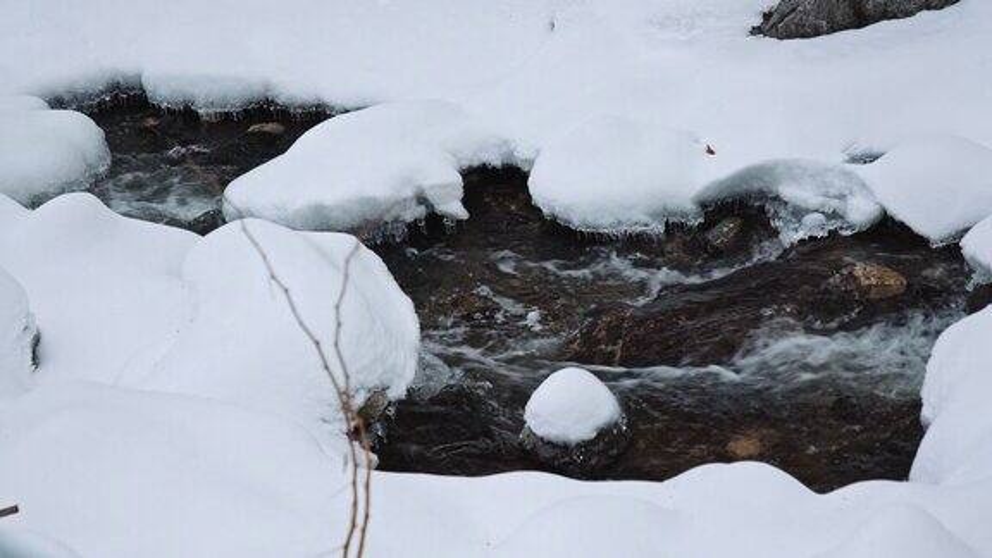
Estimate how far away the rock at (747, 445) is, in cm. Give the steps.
Edge pixels: (726, 448), (764, 445)
True size ≈ 24.3 cm
Apparent size = √((764 - 726)² + (448 - 445)²) = 38 px
Focal length ≈ 920 px
Depth = focal length × true size / apparent size = 920 × 24.3 / 38 = 588.3 cm
